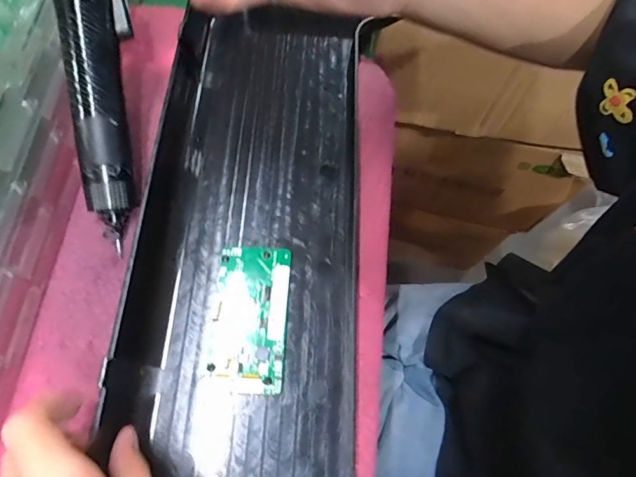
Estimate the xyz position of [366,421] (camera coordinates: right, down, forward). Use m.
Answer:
(0.030, 0.115, 0.271)

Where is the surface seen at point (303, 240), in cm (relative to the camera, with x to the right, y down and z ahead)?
(-1.0, 0.2, 31.0)

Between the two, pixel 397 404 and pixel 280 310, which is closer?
pixel 280 310

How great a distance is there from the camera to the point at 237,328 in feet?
0.92

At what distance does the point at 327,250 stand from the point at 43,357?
0.20 m

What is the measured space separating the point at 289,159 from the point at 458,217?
65.1 cm

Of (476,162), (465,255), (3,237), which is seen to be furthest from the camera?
(465,255)

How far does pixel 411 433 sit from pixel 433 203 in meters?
0.53

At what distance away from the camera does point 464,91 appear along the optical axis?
0.55 metres

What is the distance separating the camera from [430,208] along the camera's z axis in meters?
0.91

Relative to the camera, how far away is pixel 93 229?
30.9 cm

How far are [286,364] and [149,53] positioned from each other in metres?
0.29

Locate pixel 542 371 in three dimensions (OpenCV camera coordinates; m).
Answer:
(0.201, 0.119, 0.386)

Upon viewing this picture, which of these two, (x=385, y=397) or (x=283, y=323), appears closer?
(x=283, y=323)

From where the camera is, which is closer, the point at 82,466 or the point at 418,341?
the point at 82,466

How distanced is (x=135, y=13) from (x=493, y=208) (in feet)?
2.23

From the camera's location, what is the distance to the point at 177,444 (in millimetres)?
257

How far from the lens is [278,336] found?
0.28 meters

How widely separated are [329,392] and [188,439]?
89 mm

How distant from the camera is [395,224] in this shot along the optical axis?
983mm

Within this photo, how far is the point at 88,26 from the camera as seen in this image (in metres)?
0.28

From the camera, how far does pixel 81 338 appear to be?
0.921 ft

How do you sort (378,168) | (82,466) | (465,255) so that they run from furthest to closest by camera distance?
(465,255) > (378,168) > (82,466)
